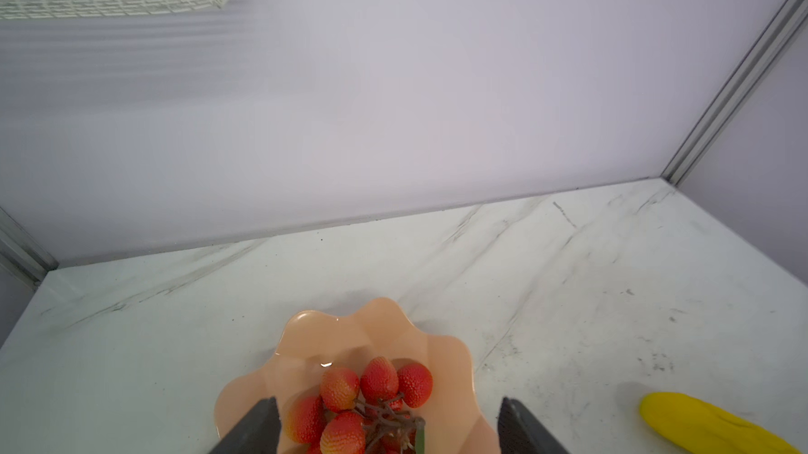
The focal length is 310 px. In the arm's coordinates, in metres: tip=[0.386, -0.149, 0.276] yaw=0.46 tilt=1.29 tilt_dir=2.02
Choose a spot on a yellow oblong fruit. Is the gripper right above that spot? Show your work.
Yellow oblong fruit: pixel (723, 441)
Where the gripper would land: below the image
Gap right in the image ≈ 0.322 m
Gap up in the image ≈ 0.057 m
Image right, in the arm's axes = (cos(yaw), sin(yaw)) = (cos(0.46), sin(0.46)) = (0.896, 0.444)
Image up, in the arm's axes = (-sin(yaw), cos(yaw)) = (-0.444, 0.896)
Move = gap right × image right + gap up × image up = 0.322 × (0.896, 0.444) + 0.057 × (-0.444, 0.896) = (0.263, 0.194) m
Target = tip + move = (0.386, -0.149) + (0.263, 0.194) = (0.649, 0.045) m
Distance to move = √(0.263² + 0.194²) = 0.327 m
Lined up (within 0.02 m)? 0.327 ≥ 0.02, so no
